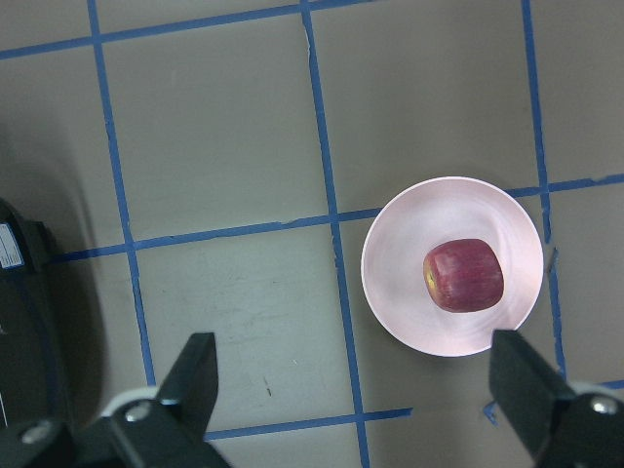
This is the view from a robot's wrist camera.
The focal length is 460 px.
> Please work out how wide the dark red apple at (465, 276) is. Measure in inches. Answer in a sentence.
The dark red apple at (465, 276) measures 2.9 in across.
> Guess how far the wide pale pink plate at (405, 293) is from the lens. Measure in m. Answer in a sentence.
The wide pale pink plate at (405, 293) appears at a camera distance of 0.518 m.
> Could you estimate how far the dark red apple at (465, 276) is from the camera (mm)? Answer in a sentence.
From the viewpoint of this photo, the dark red apple at (465, 276) is 443 mm away.
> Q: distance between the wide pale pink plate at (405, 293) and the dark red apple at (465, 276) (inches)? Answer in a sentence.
Measured point to point, the wide pale pink plate at (405, 293) and the dark red apple at (465, 276) are 3.6 in apart.
